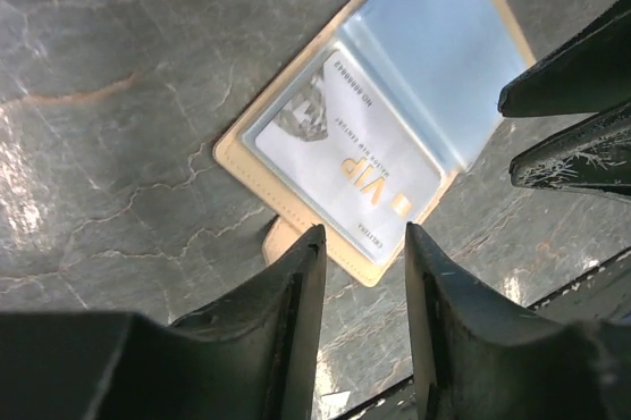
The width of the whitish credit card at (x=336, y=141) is 58 mm.
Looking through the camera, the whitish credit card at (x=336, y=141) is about 196 mm away.
